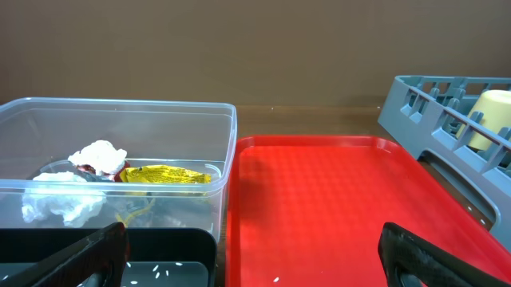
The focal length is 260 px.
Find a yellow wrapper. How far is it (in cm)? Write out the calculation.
Position in the image: (152, 174)
Opposite edges: (120, 174), (207, 174)
Span in the image = 207 - 120 = 87 px
Actual span ≈ 10.9 cm
Depth = focal length * actual span / span in the image = 260 * 10.9 / 87 = 32.6 cm
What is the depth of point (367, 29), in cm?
54.9
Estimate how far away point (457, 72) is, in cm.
61.6
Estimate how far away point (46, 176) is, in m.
0.303
